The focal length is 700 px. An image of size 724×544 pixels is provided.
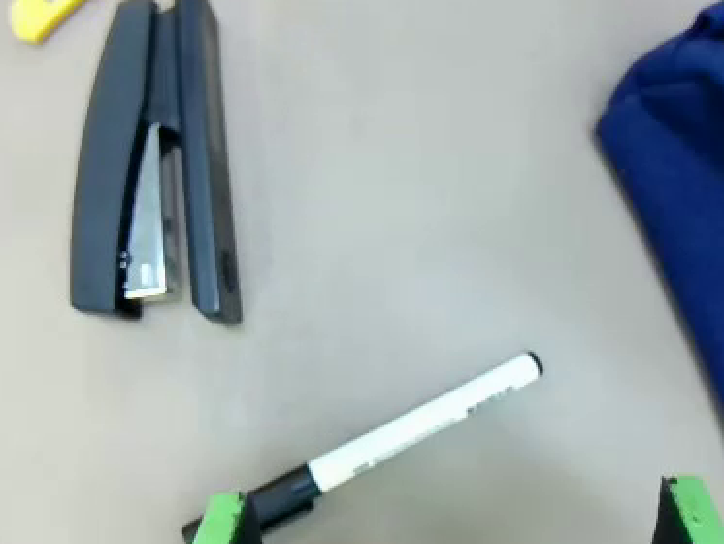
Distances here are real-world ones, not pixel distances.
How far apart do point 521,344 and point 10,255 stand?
7.66 inches

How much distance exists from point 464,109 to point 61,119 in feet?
0.516

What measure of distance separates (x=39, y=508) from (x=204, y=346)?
88 mm

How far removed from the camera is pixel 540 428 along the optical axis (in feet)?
0.801

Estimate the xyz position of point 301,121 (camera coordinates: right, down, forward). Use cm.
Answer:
(-2.3, -5.6, 26.0)

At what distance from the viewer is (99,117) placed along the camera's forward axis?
230 mm

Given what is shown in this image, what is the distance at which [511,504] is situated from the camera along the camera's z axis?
23.9 centimetres

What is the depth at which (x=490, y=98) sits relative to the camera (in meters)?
0.265

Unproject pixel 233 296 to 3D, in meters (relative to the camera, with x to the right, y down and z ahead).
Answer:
(-0.043, 0.008, 0.235)

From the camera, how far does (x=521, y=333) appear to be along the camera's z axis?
0.250m

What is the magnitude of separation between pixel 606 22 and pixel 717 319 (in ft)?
0.431

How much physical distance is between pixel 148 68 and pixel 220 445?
13.3cm

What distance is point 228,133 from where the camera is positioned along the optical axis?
0.849 feet

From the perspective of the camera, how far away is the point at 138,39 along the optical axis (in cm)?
23.2

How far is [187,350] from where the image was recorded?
244mm

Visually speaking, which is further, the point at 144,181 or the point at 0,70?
the point at 0,70

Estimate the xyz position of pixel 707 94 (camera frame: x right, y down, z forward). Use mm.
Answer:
(116, -63, 216)

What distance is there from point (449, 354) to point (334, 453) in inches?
2.10

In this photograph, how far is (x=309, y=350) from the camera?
0.808 feet
